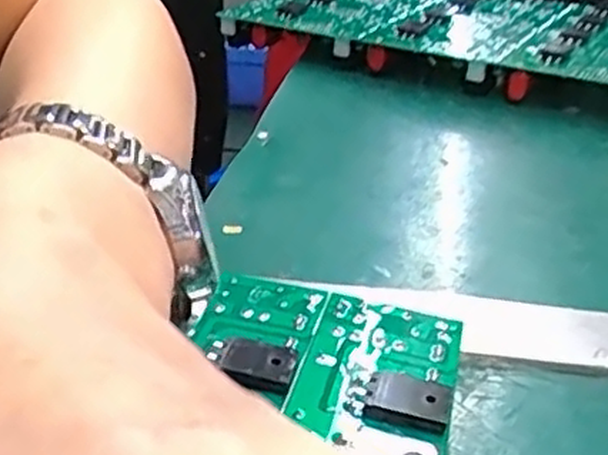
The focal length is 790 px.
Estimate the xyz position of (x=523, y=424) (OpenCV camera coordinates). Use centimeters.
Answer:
(7.1, 6.4, 25.9)

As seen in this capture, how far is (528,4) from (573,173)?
0.265m

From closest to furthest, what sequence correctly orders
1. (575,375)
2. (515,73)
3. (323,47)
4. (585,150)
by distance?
1. (575,375)
2. (585,150)
3. (515,73)
4. (323,47)

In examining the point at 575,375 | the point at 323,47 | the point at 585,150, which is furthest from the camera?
the point at 323,47

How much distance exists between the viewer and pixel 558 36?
21.36 inches

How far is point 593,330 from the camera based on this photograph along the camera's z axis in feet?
0.946

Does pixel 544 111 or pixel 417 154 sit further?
pixel 544 111

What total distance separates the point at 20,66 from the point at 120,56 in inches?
1.36

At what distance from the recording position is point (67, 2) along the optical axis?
28.1 centimetres

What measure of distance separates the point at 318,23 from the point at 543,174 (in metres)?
0.229

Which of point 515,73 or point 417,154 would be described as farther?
point 515,73

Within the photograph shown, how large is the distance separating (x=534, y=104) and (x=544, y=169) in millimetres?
93

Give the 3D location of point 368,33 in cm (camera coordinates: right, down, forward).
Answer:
(4.4, -13.2, 54.4)

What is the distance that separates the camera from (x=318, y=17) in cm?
58.5

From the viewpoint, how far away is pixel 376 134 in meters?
0.466

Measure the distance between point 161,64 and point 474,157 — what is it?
0.701 feet

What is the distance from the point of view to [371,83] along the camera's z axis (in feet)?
1.755

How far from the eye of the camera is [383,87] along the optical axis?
1.731ft

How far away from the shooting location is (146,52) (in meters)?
0.287

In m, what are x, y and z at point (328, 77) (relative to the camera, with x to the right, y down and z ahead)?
(0.017, -0.103, 0.548)

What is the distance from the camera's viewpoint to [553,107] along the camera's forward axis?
49.1 cm

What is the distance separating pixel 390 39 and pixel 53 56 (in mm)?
305

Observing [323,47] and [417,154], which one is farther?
[323,47]
